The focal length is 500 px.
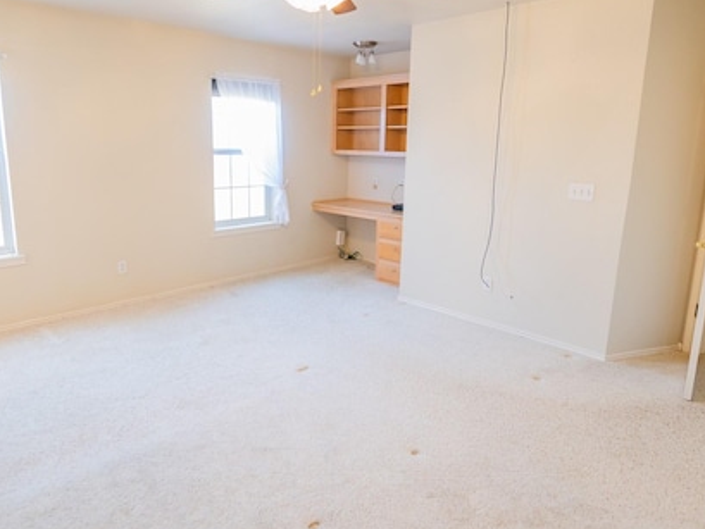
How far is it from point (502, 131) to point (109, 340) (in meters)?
3.28

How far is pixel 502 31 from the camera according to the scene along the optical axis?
363 cm

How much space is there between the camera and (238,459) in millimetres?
2317

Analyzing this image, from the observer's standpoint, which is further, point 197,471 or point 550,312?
point 550,312

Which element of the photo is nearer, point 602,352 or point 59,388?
point 59,388

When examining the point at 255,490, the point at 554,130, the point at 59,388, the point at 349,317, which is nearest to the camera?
the point at 255,490

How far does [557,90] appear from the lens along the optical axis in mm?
3461

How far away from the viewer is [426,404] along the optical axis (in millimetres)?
2870

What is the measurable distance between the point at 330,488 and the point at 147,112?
3.46m

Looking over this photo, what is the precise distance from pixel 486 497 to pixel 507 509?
9 centimetres

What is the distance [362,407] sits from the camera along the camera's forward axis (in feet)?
9.21

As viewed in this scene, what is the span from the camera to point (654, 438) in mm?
2628

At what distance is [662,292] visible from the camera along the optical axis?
11.9ft

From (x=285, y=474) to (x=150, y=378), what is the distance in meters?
1.26

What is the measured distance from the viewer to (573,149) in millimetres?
3478

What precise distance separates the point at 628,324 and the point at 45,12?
4708 millimetres

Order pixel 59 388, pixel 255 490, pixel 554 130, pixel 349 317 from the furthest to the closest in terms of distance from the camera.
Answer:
pixel 349 317, pixel 554 130, pixel 59 388, pixel 255 490

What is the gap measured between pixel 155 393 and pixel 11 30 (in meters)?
2.76

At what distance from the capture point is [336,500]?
209 cm

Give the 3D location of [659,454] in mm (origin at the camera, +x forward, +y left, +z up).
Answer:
(2501, -1440, -889)

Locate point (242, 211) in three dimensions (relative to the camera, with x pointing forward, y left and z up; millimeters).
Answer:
(5260, 1190, 578)

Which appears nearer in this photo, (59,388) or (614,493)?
(614,493)

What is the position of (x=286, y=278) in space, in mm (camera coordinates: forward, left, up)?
(5289, 709, -138)
